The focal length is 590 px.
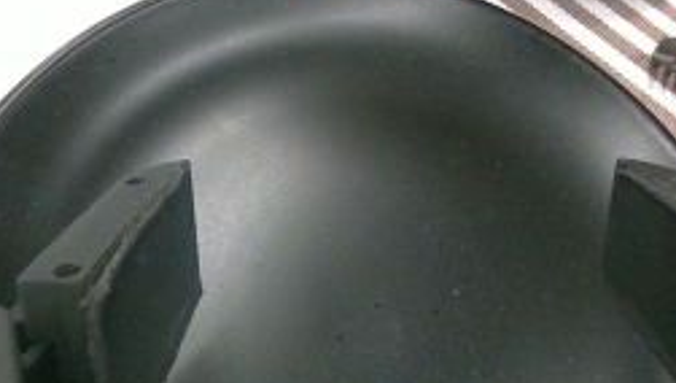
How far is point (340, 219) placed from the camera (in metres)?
0.166

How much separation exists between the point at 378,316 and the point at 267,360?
0.031 metres

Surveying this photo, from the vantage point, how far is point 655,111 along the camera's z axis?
0.242 m

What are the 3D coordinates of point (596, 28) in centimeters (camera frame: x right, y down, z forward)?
(11.7, -7.4, 25.8)

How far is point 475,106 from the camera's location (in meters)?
0.189

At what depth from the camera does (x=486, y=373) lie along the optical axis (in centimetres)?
15.4

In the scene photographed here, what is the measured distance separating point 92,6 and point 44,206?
3.62 inches

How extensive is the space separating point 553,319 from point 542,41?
90 mm

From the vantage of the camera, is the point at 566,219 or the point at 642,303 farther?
the point at 566,219

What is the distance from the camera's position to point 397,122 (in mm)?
183

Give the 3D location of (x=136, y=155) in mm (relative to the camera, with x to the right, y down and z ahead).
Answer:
(-54, -10, 157)

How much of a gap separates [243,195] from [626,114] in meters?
0.124

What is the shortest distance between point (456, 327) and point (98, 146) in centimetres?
10.6

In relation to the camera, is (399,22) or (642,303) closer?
(642,303)

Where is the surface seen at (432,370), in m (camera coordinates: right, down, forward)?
(0.024, 0.046, 0.152)

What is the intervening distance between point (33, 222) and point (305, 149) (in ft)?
0.242

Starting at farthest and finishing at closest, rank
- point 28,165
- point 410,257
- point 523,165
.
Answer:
1. point 523,165
2. point 410,257
3. point 28,165

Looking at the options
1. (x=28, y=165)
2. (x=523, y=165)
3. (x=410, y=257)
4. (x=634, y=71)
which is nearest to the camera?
(x=28, y=165)

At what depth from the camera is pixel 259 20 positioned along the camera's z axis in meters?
0.179

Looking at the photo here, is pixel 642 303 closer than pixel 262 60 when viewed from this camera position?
Yes

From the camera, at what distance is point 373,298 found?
15.7 centimetres

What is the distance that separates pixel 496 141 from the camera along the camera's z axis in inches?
7.36

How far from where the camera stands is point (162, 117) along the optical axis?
0.537ft
